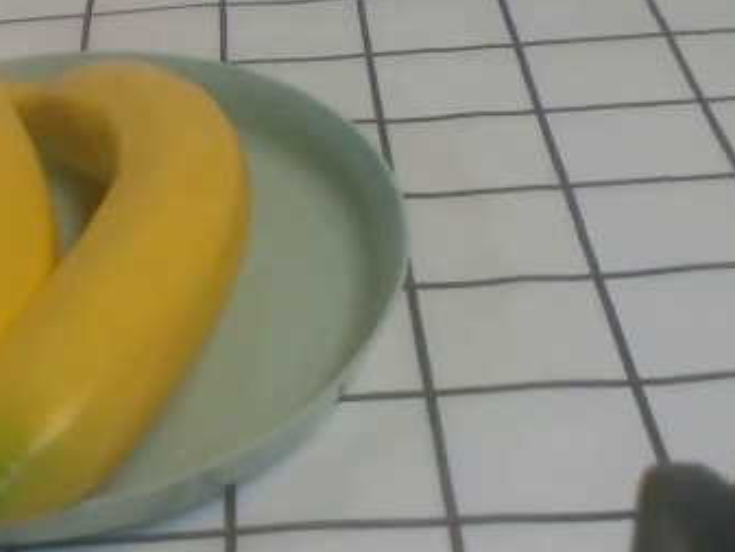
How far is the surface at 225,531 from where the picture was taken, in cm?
30.6 centimeters

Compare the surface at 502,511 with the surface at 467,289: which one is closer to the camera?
the surface at 502,511

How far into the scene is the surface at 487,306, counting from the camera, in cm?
37.4 centimeters

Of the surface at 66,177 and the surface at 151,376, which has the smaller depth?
the surface at 151,376

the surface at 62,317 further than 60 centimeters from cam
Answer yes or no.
no

